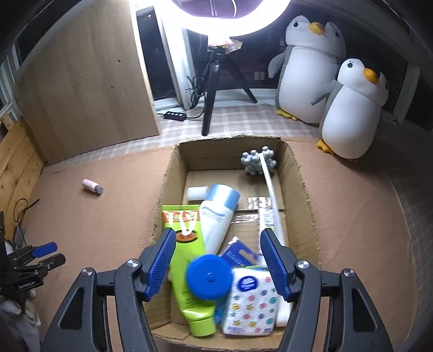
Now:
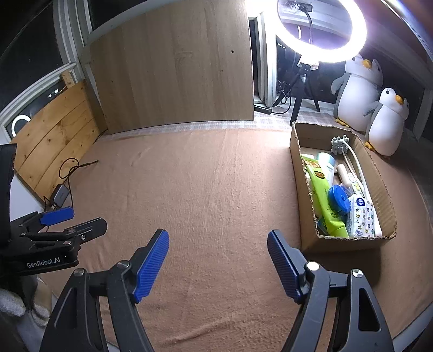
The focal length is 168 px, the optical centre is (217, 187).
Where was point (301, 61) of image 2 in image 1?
[209, 44]
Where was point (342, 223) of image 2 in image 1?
[206, 314]
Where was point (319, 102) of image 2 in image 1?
[255, 90]
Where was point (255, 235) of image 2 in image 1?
hidden
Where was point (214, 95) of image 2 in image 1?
[113, 116]
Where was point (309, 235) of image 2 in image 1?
[156, 319]
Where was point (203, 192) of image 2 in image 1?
[92, 243]
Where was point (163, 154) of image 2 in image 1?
[73, 194]
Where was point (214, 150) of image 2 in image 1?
[108, 188]
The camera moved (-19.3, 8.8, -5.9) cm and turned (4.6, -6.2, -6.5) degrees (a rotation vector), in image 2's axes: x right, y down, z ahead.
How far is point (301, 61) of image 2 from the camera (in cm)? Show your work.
In image 1: (209, 44)
Lens distortion: too large to triangulate
Estimated depth ~ 32.4 cm
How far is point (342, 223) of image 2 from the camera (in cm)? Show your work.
In image 1: (206, 314)
Lens distortion: too large to triangulate
Estimated depth ~ 18.5 cm
